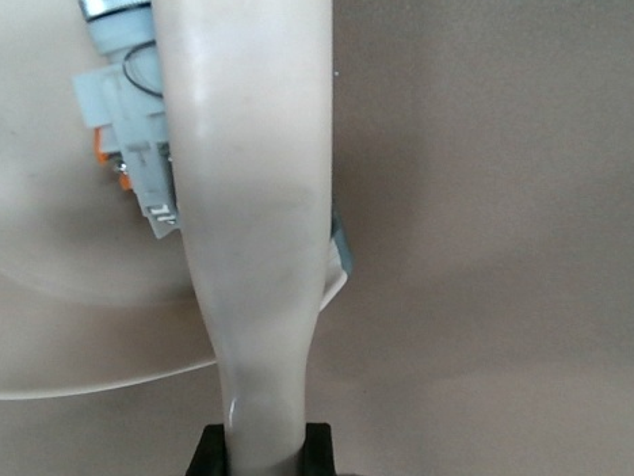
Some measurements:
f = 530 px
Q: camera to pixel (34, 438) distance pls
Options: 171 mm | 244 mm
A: 244 mm
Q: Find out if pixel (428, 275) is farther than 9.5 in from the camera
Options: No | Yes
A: No
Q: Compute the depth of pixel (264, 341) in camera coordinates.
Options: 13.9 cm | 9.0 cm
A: 13.9 cm
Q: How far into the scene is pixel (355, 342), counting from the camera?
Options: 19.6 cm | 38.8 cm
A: 19.6 cm
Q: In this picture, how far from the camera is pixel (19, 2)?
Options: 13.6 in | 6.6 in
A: 6.6 in
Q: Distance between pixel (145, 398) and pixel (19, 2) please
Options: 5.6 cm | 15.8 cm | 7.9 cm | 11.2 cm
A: 15.8 cm
